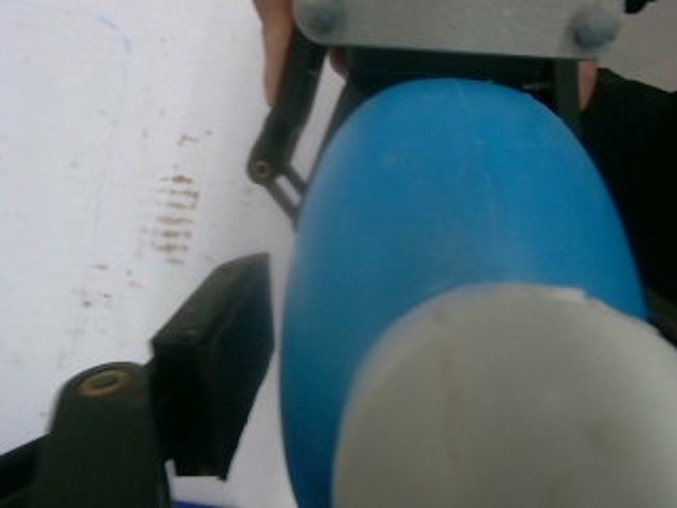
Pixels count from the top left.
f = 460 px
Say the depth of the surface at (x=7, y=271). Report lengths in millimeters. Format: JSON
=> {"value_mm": 386}
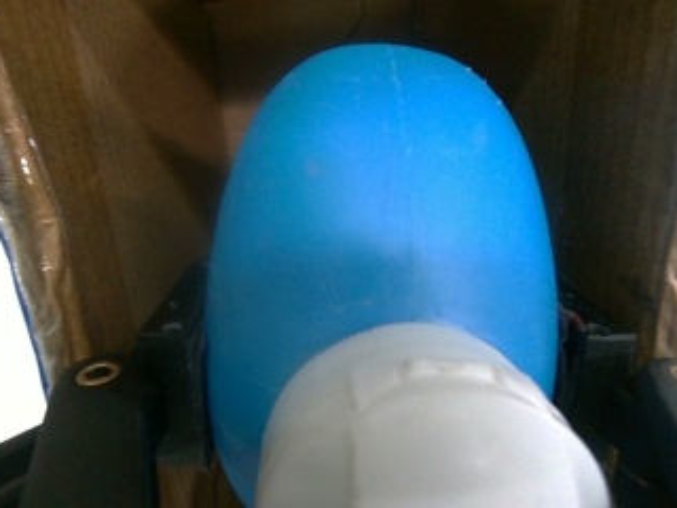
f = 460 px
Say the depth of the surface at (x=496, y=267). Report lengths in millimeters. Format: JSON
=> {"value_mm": 70}
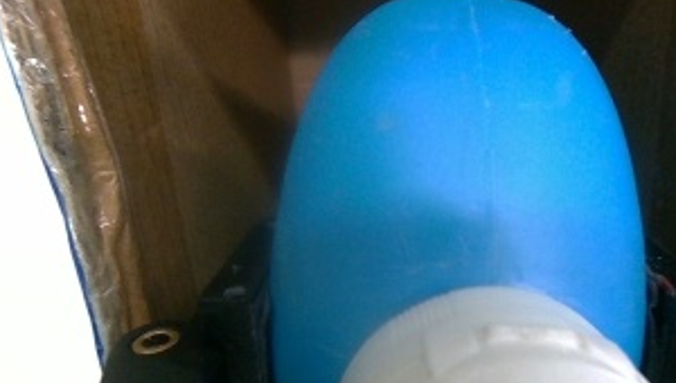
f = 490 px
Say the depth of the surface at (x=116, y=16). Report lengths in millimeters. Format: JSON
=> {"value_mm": 70}
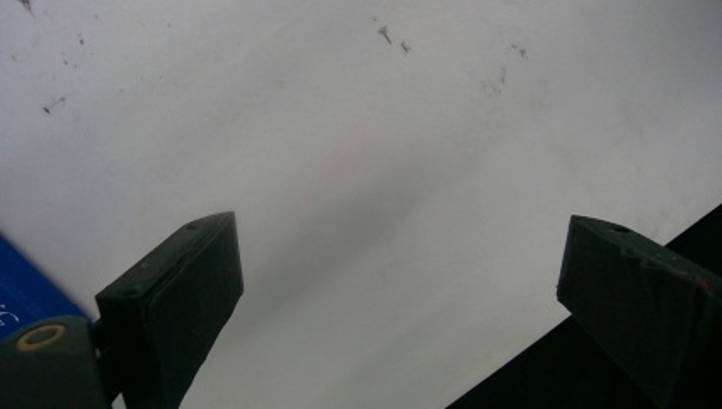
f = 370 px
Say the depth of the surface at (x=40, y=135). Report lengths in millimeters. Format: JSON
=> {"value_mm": 154}
